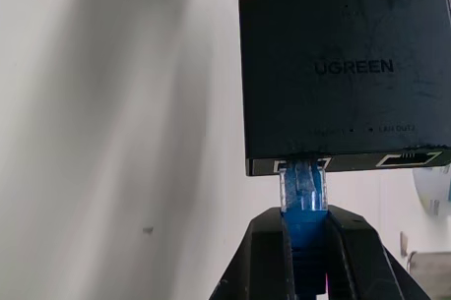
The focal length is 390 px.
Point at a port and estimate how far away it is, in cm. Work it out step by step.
Location: (405, 159)
Edges: (380, 161), (434, 159)
Size in pixels = √((434 − 380)² + (161 − 159)²) = 54 px
Real size ≈ 1.4 cm
Depth = focal length × real size / size in pixels = 390 × 1.4 / 54 = 10.1 cm
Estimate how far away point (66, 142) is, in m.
0.131
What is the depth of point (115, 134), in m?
0.148
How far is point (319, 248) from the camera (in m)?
0.093
